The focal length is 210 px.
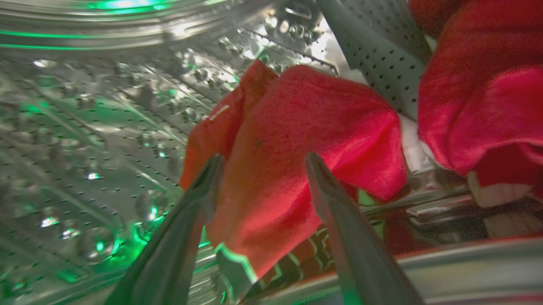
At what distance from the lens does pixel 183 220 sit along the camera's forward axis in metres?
0.067

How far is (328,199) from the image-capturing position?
0.077 metres
